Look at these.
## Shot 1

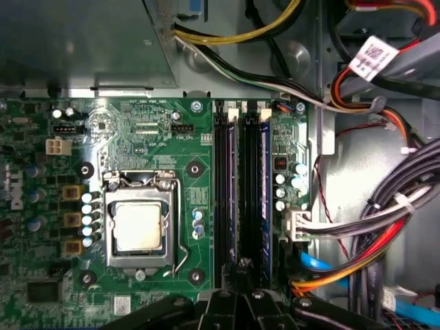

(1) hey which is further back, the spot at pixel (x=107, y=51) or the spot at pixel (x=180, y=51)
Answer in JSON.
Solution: {"answer": "spot at pixel (x=180, y=51)"}
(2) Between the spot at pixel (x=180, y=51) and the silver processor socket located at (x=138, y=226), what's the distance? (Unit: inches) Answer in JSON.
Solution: {"answer_in": 5}
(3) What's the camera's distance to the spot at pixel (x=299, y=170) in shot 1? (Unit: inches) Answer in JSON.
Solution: {"answer_in": 7}
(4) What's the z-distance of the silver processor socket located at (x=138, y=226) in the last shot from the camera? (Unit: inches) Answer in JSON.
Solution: {"answer_in": 7}
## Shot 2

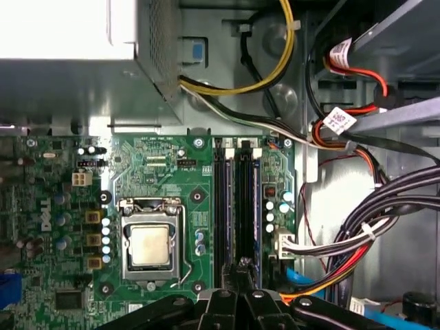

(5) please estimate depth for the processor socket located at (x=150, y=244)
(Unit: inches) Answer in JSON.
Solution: {"answer_in": 8}
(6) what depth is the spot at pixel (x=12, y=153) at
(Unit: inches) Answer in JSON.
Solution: {"answer_in": 8}
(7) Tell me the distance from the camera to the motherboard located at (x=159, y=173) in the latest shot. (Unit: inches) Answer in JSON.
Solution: {"answer_in": 9}
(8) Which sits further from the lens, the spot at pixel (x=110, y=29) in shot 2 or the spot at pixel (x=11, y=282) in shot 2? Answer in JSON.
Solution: {"answer": "spot at pixel (x=11, y=282) in shot 2"}
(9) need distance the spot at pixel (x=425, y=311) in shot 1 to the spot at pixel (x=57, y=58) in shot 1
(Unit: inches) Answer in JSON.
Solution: {"answer_in": 10}
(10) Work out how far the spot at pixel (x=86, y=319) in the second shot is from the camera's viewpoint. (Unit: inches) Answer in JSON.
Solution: {"answer_in": 9}
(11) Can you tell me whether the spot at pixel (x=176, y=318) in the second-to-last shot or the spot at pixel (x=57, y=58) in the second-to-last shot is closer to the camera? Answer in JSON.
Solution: {"answer": "spot at pixel (x=176, y=318) in the second-to-last shot"}
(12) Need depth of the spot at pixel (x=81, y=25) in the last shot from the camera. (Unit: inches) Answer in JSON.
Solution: {"answer_in": 3}
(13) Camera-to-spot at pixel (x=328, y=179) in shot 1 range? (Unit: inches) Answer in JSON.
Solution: {"answer_in": 8}
